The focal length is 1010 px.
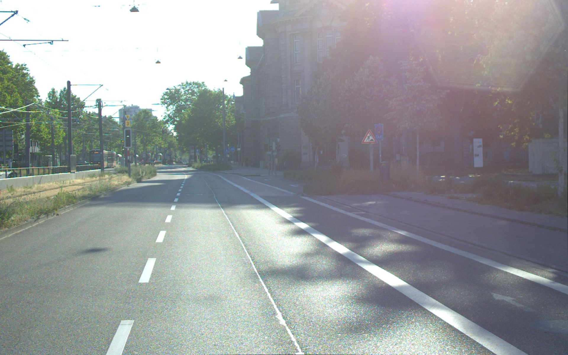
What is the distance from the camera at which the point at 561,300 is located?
36.0ft

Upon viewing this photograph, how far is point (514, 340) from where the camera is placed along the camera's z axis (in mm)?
8704

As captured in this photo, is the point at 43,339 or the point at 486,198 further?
the point at 486,198

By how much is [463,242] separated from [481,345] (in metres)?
9.80

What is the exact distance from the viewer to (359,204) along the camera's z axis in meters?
32.3

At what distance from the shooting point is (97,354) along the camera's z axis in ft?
26.3

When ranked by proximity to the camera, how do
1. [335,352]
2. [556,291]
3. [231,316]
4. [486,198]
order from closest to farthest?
[335,352] < [231,316] < [556,291] < [486,198]

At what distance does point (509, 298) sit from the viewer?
439 inches

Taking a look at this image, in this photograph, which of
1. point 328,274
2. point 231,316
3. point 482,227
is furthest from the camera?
point 482,227

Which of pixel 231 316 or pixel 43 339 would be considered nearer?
pixel 43 339

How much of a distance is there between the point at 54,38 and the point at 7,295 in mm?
26850

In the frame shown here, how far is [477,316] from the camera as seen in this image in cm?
997

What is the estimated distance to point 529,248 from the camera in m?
16.8

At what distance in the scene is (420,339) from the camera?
8648 mm

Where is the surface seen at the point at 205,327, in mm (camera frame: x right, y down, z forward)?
(-696, 1378, 9188)

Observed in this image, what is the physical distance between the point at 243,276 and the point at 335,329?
4.07 metres

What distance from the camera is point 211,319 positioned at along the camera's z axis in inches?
378

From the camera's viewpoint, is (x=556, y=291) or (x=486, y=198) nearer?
(x=556, y=291)

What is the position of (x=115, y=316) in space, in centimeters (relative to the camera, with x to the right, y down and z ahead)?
(-162, 137, 985)

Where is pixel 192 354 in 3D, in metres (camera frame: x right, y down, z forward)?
(-0.70, 1.41, 7.95)

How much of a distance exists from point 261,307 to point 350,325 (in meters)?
1.36

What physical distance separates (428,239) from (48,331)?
1110 centimetres

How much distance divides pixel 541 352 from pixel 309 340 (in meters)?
1.88
